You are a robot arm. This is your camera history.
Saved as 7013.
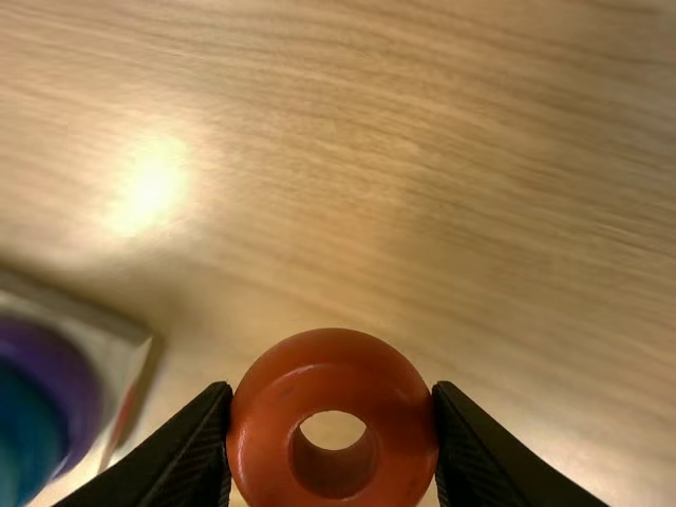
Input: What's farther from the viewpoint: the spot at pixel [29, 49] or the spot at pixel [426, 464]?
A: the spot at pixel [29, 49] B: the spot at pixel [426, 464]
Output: A
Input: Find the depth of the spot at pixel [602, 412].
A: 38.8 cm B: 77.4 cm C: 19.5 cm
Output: C
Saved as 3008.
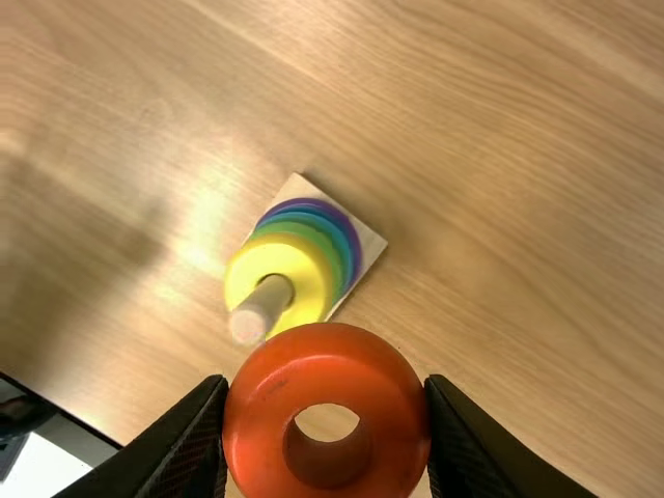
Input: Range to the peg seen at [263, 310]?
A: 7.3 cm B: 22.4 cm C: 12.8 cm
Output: C
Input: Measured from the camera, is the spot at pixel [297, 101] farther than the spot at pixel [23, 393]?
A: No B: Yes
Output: A
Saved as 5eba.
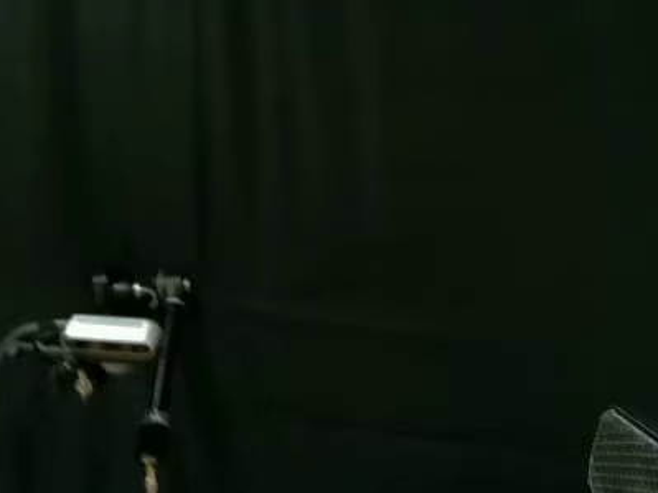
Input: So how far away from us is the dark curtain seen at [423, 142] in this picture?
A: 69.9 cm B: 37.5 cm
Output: A
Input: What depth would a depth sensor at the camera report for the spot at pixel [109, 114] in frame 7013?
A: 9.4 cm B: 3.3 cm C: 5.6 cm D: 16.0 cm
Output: D
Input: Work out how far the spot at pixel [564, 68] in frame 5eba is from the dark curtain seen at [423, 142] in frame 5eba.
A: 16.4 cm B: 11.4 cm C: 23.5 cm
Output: A
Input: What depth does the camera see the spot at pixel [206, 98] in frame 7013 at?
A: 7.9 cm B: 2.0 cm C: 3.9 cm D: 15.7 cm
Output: D
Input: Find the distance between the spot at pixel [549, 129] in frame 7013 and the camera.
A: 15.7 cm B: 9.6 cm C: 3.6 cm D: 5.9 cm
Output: A
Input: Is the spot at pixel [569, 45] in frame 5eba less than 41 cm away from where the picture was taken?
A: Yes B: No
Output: B
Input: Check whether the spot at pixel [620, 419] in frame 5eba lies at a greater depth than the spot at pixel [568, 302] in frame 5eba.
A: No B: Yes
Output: A
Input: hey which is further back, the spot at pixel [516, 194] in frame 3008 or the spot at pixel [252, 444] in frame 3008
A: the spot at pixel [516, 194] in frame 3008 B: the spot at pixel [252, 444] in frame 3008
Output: A
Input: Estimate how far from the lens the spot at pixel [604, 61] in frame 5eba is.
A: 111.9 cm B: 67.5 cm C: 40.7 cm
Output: B
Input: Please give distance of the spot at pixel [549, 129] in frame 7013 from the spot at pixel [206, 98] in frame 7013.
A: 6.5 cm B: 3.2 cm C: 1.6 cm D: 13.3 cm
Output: D
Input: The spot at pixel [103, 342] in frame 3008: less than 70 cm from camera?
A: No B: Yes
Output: B
